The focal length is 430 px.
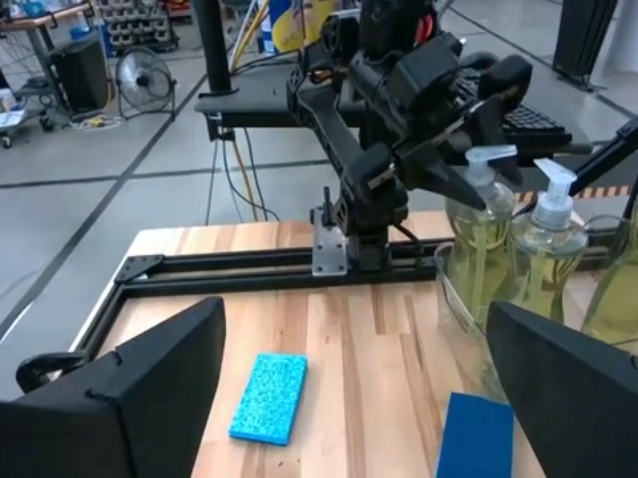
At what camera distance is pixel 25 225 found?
2.410m

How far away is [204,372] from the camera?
0.298 feet

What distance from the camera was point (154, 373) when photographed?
7.0 centimetres

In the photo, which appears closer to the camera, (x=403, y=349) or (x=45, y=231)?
(x=403, y=349)

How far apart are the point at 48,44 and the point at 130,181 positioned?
5.574ft

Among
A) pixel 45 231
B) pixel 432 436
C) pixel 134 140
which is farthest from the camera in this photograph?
pixel 134 140

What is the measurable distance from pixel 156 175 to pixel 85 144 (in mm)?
975

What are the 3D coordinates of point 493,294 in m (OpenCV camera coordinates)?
(0.178, 0.056, 0.435)

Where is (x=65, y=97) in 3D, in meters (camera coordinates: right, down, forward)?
(-2.120, -1.185, 3.592)

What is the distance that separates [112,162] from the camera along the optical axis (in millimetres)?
3005

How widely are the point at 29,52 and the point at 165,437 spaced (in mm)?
4650

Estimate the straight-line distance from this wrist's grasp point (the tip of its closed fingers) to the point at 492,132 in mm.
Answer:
315

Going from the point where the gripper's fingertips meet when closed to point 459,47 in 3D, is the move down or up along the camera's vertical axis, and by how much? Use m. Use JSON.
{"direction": "up", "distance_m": 0.177}

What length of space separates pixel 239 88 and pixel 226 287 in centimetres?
51.7

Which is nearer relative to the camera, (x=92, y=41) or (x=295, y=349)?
(x=295, y=349)

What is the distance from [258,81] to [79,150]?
2.827m

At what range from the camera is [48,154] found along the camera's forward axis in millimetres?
3196

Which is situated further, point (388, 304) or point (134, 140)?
point (134, 140)

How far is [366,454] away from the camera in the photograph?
413mm

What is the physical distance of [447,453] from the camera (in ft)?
1.289

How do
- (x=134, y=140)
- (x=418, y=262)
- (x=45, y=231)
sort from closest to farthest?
(x=418, y=262) → (x=45, y=231) → (x=134, y=140)

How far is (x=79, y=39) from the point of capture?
3589 mm

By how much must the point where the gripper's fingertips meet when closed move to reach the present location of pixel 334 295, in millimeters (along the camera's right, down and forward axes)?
(11, 59, 491)

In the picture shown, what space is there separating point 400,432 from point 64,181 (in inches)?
119.38

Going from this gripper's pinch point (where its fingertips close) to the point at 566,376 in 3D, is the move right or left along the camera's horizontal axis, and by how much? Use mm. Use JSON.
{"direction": "right", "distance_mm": 34}

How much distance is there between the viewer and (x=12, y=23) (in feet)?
10.257

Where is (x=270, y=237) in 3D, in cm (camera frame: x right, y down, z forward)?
(-8.0, -0.3, 71.7)
